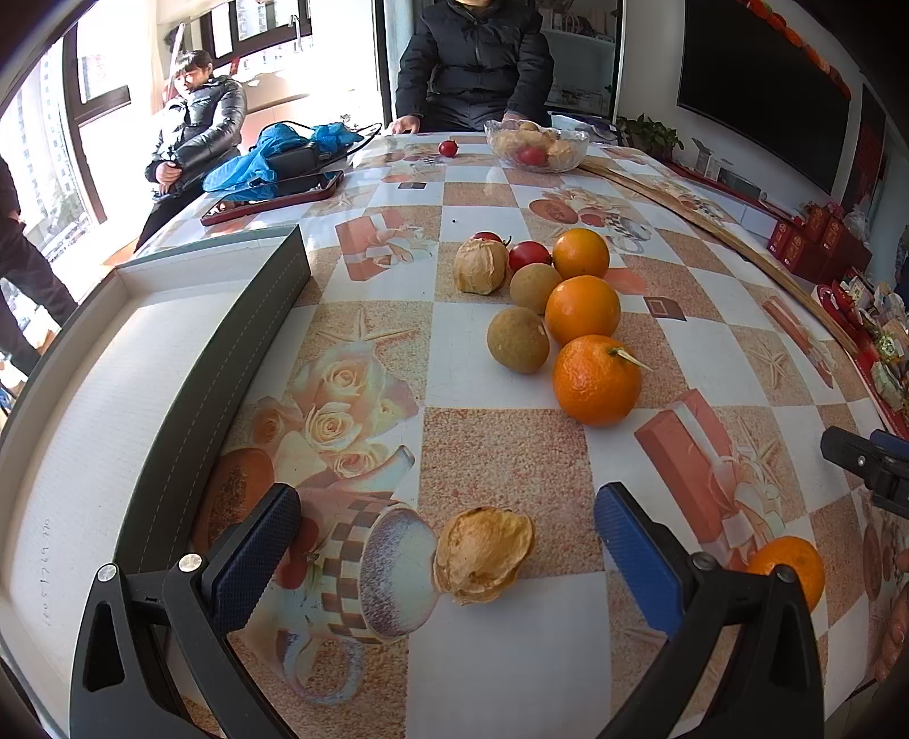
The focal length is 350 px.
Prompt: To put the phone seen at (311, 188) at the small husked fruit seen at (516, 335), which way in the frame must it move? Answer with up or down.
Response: down

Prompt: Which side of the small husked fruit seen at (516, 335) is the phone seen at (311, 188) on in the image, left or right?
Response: left

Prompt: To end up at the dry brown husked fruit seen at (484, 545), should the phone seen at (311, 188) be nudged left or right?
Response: right

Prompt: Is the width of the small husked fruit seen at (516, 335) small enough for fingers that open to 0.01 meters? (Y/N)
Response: N

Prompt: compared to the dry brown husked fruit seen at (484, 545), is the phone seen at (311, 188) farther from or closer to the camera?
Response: farther

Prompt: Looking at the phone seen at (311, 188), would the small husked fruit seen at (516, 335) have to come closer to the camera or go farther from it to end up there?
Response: farther

